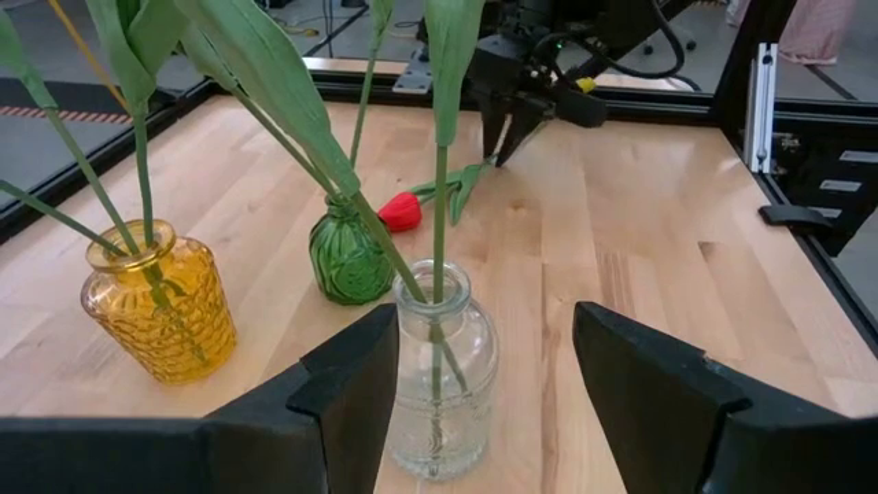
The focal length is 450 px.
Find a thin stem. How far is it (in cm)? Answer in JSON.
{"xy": [99, 239], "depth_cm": 24.4}
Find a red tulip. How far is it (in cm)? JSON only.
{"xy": [401, 212], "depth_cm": 41.3}
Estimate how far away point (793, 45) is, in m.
3.141
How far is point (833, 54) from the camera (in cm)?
310.8
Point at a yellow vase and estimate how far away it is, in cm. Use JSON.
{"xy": [154, 297], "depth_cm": 25.8}
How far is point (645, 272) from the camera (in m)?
0.379
